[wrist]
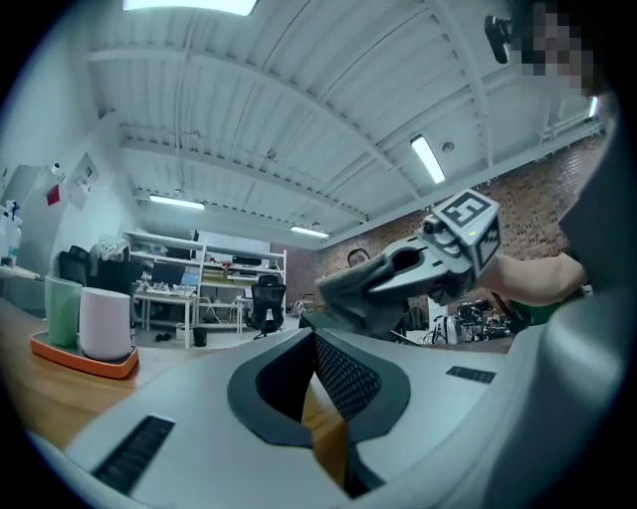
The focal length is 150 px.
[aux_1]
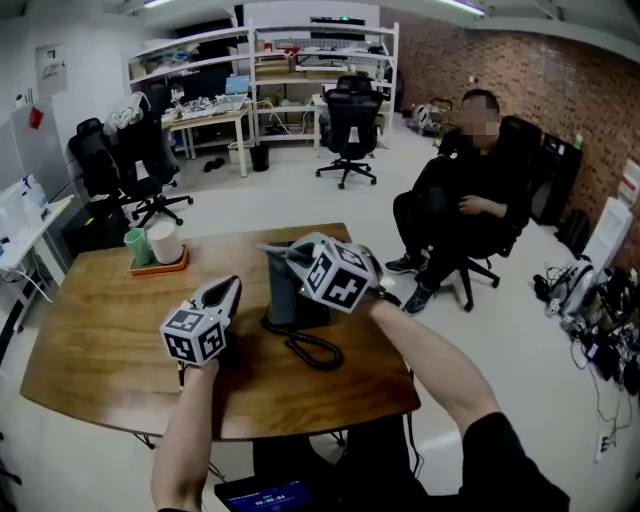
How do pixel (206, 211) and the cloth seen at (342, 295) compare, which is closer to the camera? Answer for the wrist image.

the cloth seen at (342, 295)

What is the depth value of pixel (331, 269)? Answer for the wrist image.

18.2 ft

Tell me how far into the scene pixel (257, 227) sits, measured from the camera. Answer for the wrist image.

15.6 ft

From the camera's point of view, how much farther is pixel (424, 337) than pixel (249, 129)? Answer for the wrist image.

2.9 ft

